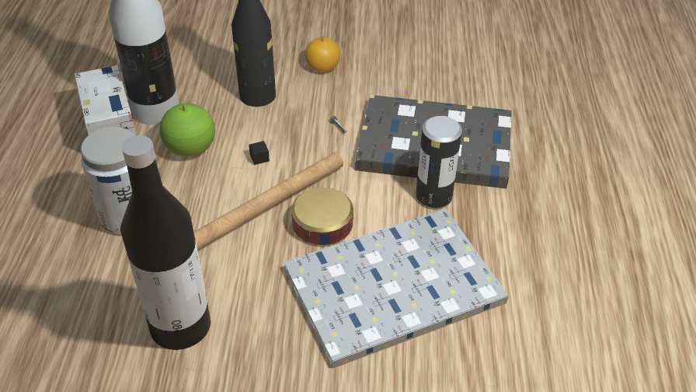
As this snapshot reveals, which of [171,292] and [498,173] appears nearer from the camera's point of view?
[171,292]

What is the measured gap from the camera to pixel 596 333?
3.298ft

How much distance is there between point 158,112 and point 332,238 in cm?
37.4

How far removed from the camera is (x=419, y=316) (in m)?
1.001

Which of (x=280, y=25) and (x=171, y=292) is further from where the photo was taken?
(x=280, y=25)

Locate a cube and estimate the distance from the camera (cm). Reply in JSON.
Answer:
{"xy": [259, 152], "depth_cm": 119.8}

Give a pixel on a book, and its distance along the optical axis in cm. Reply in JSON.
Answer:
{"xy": [392, 286], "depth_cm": 103.4}

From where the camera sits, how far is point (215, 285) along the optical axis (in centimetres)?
105.4

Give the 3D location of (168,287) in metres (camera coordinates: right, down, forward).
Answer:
(-0.200, 0.102, 0.897)

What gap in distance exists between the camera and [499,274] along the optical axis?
1.070m

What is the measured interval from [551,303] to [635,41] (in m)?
0.634

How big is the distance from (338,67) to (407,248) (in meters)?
0.432

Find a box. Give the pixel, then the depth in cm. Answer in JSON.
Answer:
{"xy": [103, 99], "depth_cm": 120.4}

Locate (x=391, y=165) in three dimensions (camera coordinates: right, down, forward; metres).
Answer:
(0.063, -0.045, 1.186)

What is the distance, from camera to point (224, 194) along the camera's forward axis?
117.0cm

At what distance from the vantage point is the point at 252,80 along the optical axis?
50.00 inches

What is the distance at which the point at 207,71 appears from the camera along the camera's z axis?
1.374m

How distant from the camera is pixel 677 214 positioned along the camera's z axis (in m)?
1.149

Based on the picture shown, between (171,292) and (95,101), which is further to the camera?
(95,101)

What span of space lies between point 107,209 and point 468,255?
48.5cm
